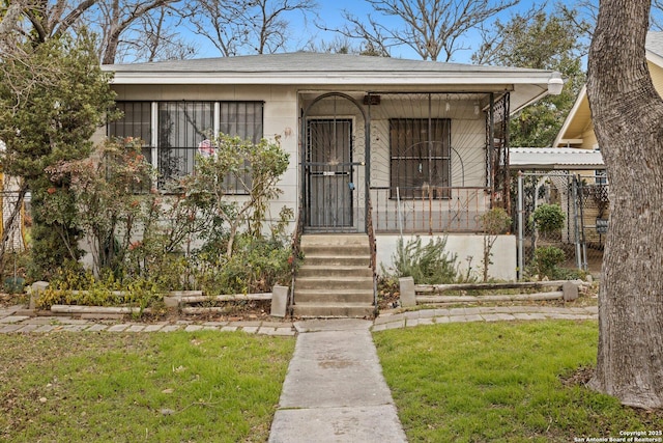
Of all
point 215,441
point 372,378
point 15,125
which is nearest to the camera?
point 215,441

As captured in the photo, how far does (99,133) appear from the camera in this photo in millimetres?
9422

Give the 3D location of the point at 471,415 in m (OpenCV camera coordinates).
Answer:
(1.00, 1.38, 3.94)

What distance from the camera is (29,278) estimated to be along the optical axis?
817cm

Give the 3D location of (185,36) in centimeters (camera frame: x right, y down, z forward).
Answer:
(-657, -832, 2505)

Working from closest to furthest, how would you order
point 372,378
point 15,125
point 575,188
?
1. point 372,378
2. point 15,125
3. point 575,188

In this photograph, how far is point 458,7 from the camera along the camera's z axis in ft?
80.5

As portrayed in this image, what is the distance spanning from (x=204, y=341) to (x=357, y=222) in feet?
14.1

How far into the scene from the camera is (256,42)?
982 inches

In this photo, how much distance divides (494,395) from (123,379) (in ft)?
10.1

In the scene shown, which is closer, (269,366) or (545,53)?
(269,366)

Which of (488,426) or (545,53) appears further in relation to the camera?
(545,53)

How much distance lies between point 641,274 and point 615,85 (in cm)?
133

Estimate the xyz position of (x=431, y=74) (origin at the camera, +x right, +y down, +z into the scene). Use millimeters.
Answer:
(1617, -2380, 8977)

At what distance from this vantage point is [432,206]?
413 inches

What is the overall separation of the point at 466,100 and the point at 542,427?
7778 mm

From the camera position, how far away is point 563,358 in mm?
4820

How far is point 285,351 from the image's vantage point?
231 inches

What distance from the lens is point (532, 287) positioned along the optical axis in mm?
7852

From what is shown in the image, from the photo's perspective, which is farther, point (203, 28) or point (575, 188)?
point (203, 28)

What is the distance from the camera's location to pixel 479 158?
1057 centimetres

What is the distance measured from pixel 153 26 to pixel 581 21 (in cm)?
1780

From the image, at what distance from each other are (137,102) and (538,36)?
19.1m
